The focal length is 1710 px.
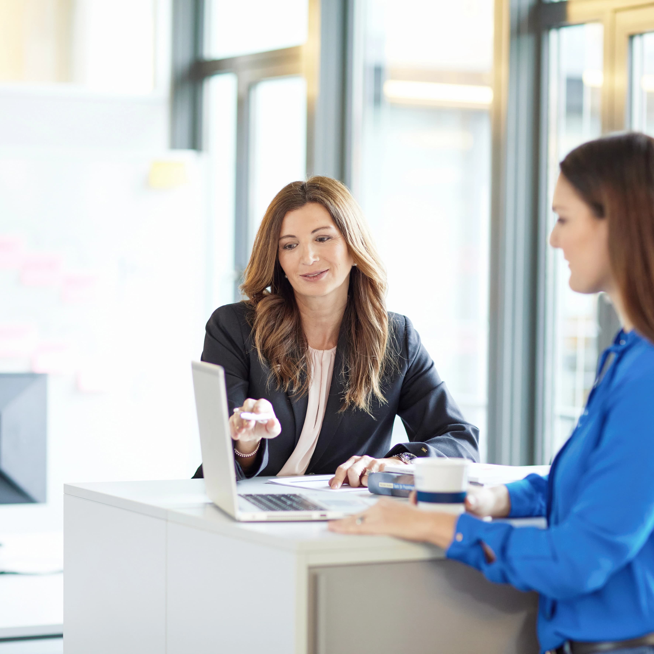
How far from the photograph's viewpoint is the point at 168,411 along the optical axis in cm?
750

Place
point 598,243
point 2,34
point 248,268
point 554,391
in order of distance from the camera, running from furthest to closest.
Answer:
point 2,34, point 554,391, point 248,268, point 598,243

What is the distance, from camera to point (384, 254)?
25.2 ft

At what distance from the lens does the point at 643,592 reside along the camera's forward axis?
2305 mm

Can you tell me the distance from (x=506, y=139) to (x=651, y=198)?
4176 mm

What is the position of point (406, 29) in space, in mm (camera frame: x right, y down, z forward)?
(350, -1307, 7523)

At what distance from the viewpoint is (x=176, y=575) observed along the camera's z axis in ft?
9.50

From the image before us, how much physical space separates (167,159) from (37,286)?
875 mm

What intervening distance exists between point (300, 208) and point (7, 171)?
3150 mm

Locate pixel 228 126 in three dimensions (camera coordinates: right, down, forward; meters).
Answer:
(-0.51, -1.05, 8.95)

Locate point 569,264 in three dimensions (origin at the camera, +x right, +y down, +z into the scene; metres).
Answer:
(0.36, -0.09, 2.56)

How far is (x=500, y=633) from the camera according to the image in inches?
109

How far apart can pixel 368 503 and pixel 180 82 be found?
244 inches

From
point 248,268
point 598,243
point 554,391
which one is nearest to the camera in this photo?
point 598,243

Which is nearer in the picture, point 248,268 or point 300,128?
point 248,268

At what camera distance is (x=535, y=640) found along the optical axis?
9.37 feet

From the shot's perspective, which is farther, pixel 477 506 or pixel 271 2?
pixel 271 2

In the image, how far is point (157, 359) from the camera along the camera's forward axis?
7512 millimetres

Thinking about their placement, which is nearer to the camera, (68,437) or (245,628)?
(245,628)

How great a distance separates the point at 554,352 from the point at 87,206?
218 cm

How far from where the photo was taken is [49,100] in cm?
837

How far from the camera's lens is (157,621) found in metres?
2.97

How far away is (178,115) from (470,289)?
7.75 feet
